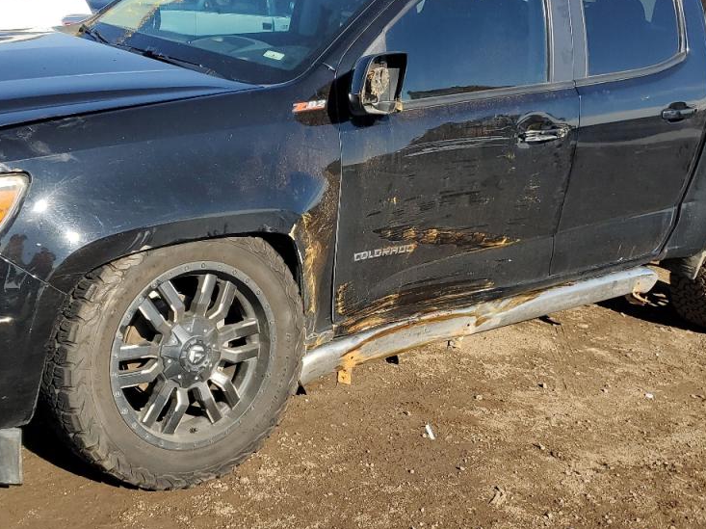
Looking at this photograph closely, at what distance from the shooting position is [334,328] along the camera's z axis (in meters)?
3.47

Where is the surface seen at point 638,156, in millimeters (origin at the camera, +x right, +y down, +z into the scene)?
(1271, -482, 4255)

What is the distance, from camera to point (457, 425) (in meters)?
3.96

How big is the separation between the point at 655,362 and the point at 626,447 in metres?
1.11

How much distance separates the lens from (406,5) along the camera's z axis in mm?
3422

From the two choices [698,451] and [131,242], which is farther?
[698,451]

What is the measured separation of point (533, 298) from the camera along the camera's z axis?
4206 millimetres

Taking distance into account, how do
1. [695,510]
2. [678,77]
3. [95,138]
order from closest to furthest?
[95,138] → [695,510] → [678,77]

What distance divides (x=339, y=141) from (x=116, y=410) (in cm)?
116

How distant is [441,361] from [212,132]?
2109 mm

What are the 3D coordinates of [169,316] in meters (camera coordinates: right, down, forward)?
(-0.60, 0.17, 3.06)

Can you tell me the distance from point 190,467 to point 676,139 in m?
2.72

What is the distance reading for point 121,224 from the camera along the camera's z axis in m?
2.70

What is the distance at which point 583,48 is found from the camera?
4.02m

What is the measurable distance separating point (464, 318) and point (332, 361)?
2.40ft

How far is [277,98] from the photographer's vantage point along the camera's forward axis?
10.2 feet

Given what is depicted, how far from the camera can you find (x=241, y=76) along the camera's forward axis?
128 inches

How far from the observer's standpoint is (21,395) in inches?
107

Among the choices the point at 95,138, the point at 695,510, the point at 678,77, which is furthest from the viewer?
the point at 678,77

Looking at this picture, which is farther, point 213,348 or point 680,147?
point 680,147

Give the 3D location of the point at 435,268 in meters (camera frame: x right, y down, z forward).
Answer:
(0.32, 0.01, 3.66)

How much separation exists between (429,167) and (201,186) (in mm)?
954
